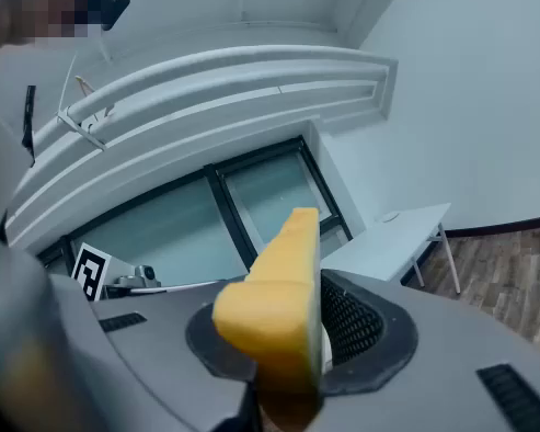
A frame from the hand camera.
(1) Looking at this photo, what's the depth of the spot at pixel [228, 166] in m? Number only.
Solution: 1.37
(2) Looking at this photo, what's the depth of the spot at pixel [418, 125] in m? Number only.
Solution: 1.04
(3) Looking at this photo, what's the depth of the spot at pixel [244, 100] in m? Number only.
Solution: 1.04
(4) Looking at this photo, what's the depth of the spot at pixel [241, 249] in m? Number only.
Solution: 1.31
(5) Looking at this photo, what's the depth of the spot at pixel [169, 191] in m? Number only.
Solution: 1.37
